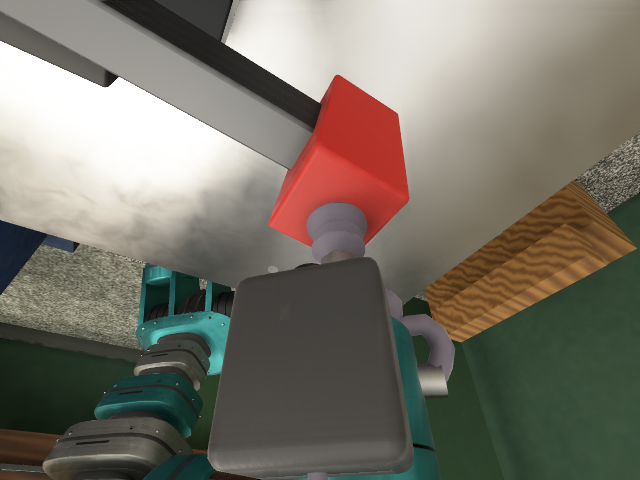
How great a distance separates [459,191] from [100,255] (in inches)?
76.63

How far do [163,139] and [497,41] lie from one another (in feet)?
1.076

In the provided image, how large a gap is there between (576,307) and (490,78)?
5.536 feet

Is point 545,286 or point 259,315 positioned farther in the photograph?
point 545,286

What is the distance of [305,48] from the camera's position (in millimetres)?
283

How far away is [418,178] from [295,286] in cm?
34.7

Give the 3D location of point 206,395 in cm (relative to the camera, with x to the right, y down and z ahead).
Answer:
(-86.1, 118.0, 249.6)

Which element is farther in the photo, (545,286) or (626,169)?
(626,169)

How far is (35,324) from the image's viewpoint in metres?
2.326

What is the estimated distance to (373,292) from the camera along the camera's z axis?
0.200 ft

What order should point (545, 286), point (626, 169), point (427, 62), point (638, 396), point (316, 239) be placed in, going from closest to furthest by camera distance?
point (316, 239) → point (427, 62) → point (545, 286) → point (638, 396) → point (626, 169)

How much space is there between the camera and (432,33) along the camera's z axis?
275 millimetres

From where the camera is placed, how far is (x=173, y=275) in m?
0.773

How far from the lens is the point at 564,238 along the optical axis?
3.510 feet

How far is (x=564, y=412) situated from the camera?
1444 millimetres

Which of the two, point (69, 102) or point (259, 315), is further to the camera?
point (69, 102)

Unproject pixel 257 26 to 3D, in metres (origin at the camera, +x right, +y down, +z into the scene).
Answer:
(-0.052, -0.176, 0.271)

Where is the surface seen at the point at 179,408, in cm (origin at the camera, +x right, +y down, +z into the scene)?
(-22.7, 27.3, 53.2)

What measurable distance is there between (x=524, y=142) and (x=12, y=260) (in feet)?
5.226

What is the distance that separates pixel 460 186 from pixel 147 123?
0.350m

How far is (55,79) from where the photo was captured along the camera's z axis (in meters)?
0.301

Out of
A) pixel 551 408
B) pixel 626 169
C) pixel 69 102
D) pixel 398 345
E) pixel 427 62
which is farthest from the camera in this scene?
pixel 551 408

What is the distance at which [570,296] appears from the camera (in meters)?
1.580
